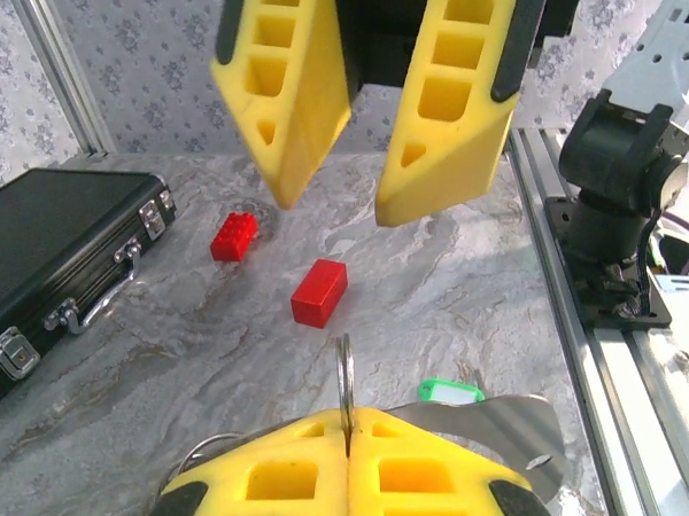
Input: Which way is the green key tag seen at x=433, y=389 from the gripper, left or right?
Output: Should be right.
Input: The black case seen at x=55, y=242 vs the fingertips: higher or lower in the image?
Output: In the image, the black case seen at x=55, y=242 appears higher than the fingertips.
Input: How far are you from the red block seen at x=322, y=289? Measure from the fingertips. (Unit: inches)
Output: Close to 12.2 in.
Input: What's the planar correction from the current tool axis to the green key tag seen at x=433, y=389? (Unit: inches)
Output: You'd move 2.7 in right and 6.2 in down.
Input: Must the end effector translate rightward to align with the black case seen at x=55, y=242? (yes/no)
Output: No
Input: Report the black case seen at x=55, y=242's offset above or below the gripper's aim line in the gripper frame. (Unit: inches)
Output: The gripper should go 3.5 in down.
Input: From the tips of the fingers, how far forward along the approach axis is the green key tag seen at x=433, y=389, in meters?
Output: Roughly 0.198 m.
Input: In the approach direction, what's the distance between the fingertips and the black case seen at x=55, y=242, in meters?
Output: I'd say 0.320 m.
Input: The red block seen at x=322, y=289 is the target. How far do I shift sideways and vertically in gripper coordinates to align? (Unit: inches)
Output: Shift 0.8 in left and 4.7 in down.
